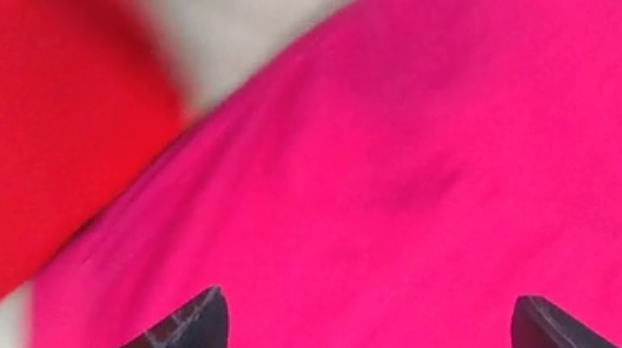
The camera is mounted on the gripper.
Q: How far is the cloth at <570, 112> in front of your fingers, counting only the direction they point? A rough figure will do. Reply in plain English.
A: The gripper's remaining advance to be level with the cloth at <570, 112> is 5 inches.
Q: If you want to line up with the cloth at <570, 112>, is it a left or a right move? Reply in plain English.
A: To center on the cloth at <570, 112>, the arm must translate right.
